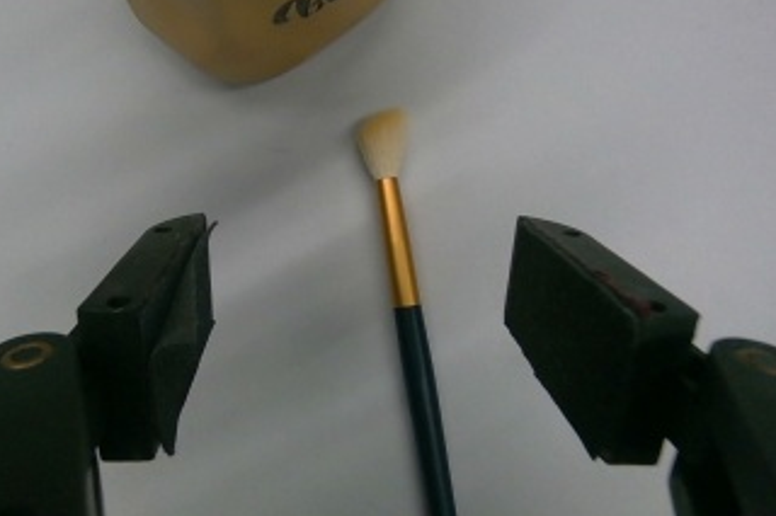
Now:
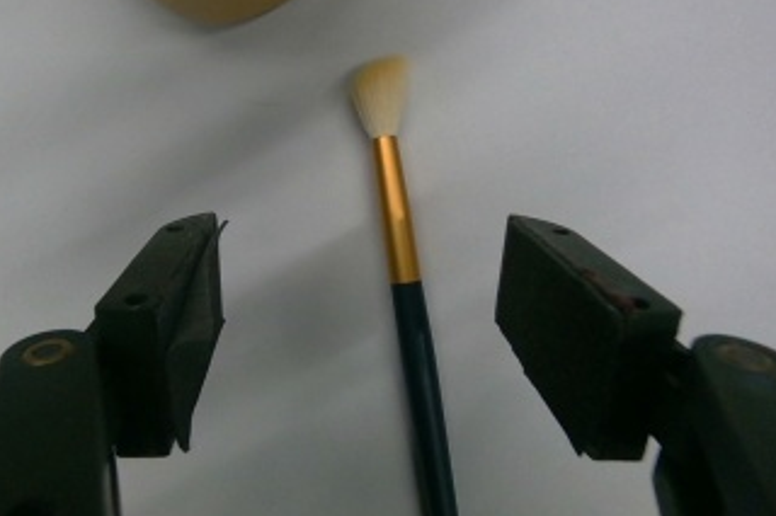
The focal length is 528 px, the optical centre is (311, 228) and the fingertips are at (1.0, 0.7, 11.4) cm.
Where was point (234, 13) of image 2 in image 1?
[255, 72]
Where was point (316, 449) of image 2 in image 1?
[318, 458]
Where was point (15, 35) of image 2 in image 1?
[65, 92]
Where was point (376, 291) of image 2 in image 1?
[380, 314]
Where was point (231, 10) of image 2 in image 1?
[253, 70]
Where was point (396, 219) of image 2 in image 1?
[398, 251]
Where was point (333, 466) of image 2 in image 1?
[334, 474]
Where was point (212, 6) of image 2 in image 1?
[237, 67]
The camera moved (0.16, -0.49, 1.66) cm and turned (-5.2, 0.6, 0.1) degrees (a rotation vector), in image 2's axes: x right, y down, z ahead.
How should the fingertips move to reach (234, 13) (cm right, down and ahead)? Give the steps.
In image 1: (255, 72)
Lens distortion: small, but the parallax is too slight for a reliable depth
Estimated depth ≈ 12.4 cm
Right of the camera = (x - centre x) × depth / focal length = (234 - 311) × 12.4 / 528 = -1.8 cm
Down from the camera = (y - centre y) × depth / focal length = (13 - 228) × 12.4 / 528 = -5.0 cm
From the fingertips = (right, down, depth) - fingertips = (-1.8, -5.0, 12.4) - (1.0, 0.7, 11.4) = (-2.8, -5.7, 1.0) cm
Between the fingers? no
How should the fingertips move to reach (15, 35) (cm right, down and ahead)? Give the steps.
In image 1: (65, 92)
Lens distortion: small
Without the rotation = (65, 92) rotated by (5.2, -0.6, -0.1) degrees = (51, 39)
Disparity in x = 51 - 15 = 36 px
Pixels from centre = 51 - 311 = -260 px
Depth = (focal length × move right - pixels from centre × move ahead) / disparity = (528 × 0.16 - (-260) × 1.66) / 36 = (84.48 - (-431.6)) / 36 = 516.08 / 36 = 14.3 cm
Right of the camera = (x - centre x) × depth / focal length = (15 - 311) × 14.3 / 528 = -8.0 cm
Down from the camera = (y - centre y) × depth / focal length = (35 - 228) × 14.3 / 528 = -5.2 cm
From the fingertips = (right, down, depth) - fingertips = (-8.0, -5.2, 14.3) - (1.0, 0.7, 11.4) = (-9.0, -5.9, 2.9) cm
Between the fingers? no
